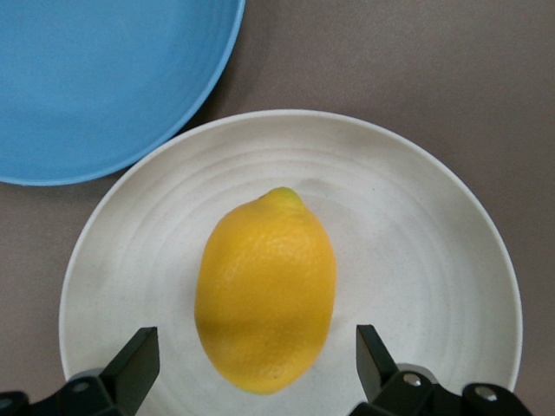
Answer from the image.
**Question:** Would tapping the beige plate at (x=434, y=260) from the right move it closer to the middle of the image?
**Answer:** yes

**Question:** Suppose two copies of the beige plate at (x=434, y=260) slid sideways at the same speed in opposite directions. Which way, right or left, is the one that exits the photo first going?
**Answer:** right

